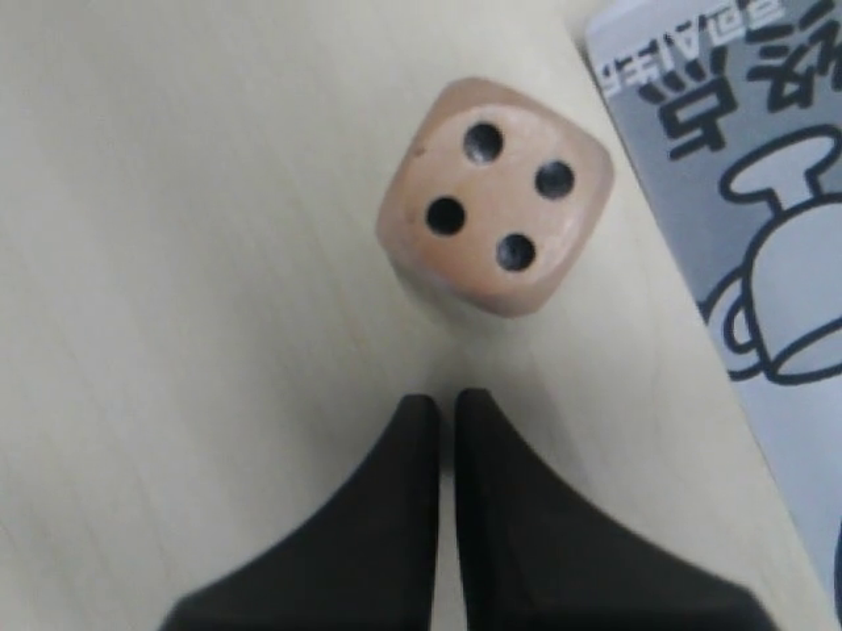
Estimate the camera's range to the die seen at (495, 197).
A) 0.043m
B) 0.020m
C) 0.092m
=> C
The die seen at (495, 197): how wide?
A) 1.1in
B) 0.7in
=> A
